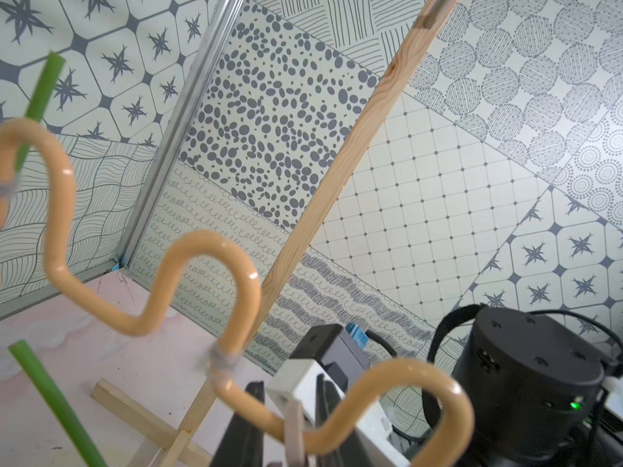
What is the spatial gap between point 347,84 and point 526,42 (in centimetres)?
30.6

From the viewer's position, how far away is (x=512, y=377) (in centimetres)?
16.0

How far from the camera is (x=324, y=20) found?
556mm

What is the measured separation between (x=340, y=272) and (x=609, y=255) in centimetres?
50.7

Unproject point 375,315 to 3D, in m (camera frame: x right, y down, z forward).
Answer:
(0.139, 0.171, 0.656)

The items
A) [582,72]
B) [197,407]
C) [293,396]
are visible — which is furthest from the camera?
[582,72]

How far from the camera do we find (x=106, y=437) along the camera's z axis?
34.5 cm

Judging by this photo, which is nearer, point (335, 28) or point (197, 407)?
point (197, 407)

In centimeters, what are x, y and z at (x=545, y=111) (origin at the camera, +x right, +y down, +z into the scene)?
(41.5, -20.5, 55.2)

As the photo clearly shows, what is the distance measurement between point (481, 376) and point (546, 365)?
31mm

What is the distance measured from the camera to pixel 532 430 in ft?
0.526

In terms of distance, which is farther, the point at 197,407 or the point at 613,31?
the point at 613,31

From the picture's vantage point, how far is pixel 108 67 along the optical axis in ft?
1.286

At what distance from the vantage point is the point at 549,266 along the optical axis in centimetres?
60.6

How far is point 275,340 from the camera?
69.2 centimetres

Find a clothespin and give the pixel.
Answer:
(296, 434)

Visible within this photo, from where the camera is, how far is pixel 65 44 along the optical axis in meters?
0.322

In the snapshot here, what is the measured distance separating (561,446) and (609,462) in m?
0.021
